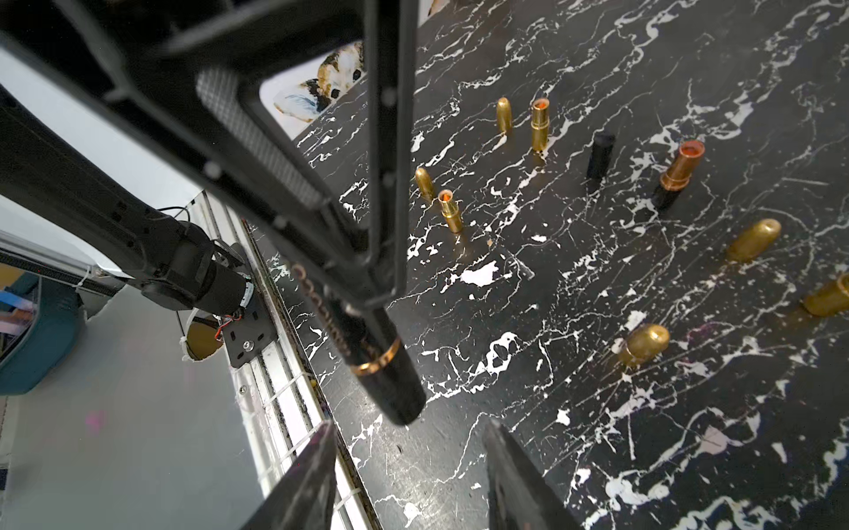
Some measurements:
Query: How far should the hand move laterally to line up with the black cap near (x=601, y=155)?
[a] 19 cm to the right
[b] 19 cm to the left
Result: [a]
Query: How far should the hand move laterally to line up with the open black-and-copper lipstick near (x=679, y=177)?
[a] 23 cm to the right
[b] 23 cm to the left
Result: [a]
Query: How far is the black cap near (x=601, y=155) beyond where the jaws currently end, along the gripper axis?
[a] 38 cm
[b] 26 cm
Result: [b]
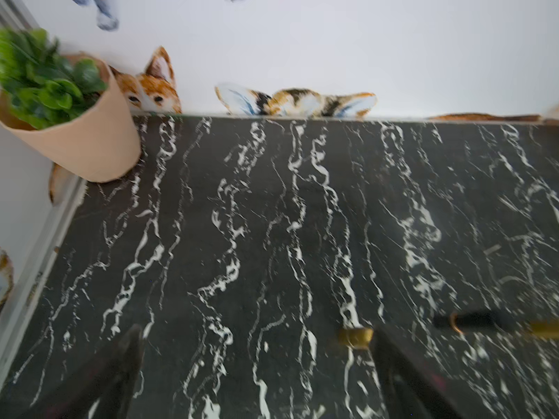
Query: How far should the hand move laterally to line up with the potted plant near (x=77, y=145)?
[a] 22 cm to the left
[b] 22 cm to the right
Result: [a]
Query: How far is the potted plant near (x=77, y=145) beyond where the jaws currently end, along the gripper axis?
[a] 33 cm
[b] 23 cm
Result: [b]
